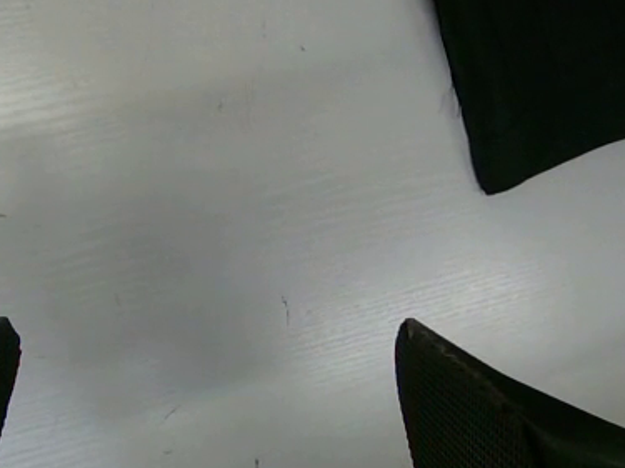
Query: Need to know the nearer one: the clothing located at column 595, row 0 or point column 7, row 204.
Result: point column 7, row 204
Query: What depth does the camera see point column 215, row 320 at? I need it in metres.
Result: 0.317 metres
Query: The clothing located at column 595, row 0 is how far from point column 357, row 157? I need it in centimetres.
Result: 15.6 centimetres
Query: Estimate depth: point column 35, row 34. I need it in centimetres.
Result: 26.9 centimetres
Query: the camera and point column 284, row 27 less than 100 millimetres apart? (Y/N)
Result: N
